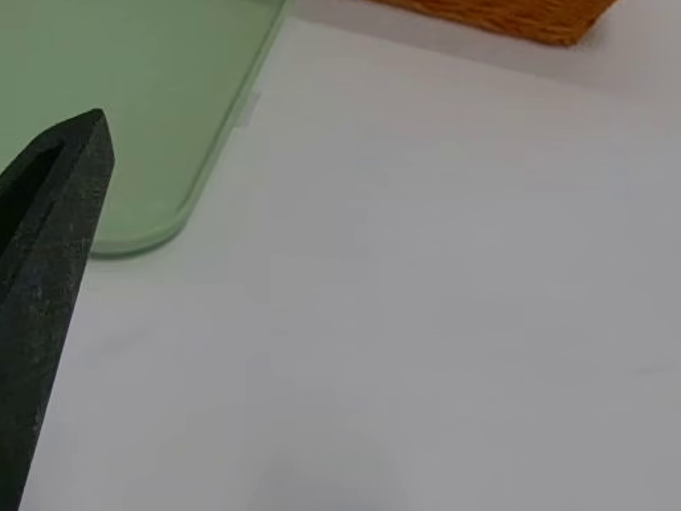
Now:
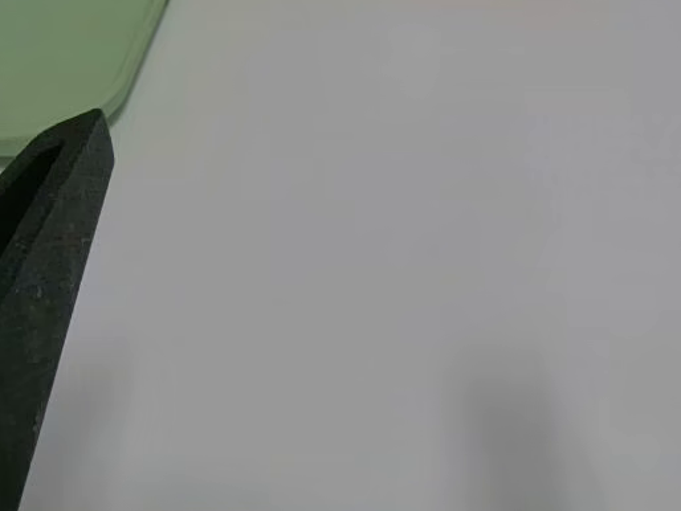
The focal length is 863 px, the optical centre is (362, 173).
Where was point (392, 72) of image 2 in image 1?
[400, 228]
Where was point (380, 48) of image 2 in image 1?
[393, 205]
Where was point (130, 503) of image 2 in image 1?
out of view
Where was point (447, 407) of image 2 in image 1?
out of view
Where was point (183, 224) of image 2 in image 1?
[223, 330]
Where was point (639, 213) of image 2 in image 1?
[575, 381]
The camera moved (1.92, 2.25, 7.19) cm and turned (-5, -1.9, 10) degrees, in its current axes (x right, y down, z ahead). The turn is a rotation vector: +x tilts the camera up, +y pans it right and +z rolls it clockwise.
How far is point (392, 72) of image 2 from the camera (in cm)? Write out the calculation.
Match in image 1: (400, 228)
Lens distortion: small
With the camera's turn undone = (400, 228) rotated by (5, 1.9, -10) degrees = (431, 143)
Disparity in y = 143 − 72 = 71 px
Pixels from centre = 143 − 173 = -30 px
Depth = (focal length × move down − pixels from centre × move ahead) ÷ disparity = (863 × 2.25 − (-30) × 7.19) ÷ 71 = (1941.75 − (-215.7)) ÷ 71 = 2157.45 ÷ 71 = 30.4 cm
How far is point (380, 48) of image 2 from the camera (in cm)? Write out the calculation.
Match in image 1: (393, 205)
Lens distortion: small
With the camera's turn undone = (393, 205) rotated by (5, 1.9, -10) degrees = (420, 122)
Disparity in y = 122 − 48 = 74 px
Pixels from centre = 122 − 173 = -51 px
Depth = (focal length × move down − pixels from centre × move ahead) ÷ disparity = (863 × 2.25 − (-51) × 7.19) ÷ 74 = (1941.75 − (-366.69)) ÷ 74 = 2308.44 ÷ 74 = 31.2 cm
